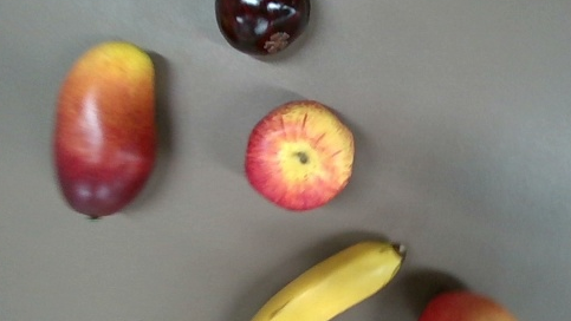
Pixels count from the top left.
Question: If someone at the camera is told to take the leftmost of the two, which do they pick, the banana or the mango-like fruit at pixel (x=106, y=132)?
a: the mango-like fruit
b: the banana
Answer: a

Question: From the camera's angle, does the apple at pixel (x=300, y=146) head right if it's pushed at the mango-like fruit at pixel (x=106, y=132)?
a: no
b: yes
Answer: a

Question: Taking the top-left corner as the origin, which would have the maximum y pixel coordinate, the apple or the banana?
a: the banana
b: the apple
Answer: a

